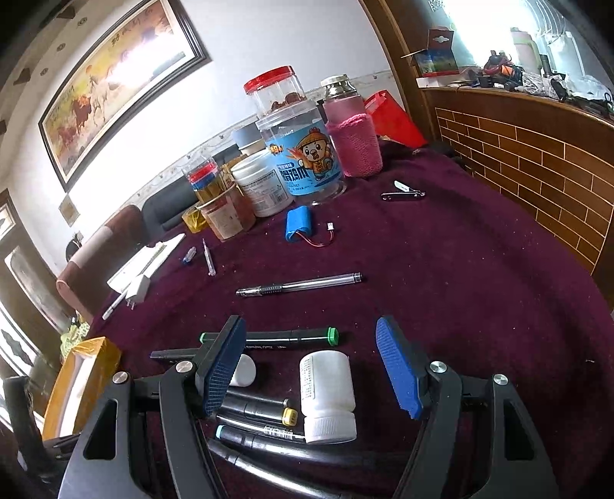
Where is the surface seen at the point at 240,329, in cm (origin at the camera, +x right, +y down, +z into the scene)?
(-3.1, 3.2, 10.3)

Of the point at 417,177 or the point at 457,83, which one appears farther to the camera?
the point at 457,83

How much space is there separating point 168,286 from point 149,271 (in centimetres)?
15.8

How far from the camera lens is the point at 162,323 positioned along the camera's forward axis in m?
0.30

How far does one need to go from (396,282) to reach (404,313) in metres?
0.03

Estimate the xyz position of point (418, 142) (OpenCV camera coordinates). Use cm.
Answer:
(50.7, -53.9, 90.5)

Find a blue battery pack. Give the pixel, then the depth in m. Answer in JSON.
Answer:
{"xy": [301, 228], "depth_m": 0.305}

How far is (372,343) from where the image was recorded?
16.6 centimetres

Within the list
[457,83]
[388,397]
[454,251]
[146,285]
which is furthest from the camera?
[457,83]

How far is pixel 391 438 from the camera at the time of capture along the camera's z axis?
4.20 inches

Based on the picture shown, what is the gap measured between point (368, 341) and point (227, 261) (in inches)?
10.24

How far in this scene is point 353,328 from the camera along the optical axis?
0.602ft

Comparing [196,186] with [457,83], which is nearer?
[196,186]

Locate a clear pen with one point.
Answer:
(299, 286)

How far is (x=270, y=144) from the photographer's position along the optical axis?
0.33 metres

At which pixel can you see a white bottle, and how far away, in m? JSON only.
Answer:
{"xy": [328, 392], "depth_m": 0.121}

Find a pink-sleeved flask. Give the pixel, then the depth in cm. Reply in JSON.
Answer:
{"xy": [355, 131], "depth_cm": 32.8}

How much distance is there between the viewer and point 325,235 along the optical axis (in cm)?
29.8

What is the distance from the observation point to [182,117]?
130.2cm

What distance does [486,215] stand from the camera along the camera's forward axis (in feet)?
0.64

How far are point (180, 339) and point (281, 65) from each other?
167.6 cm
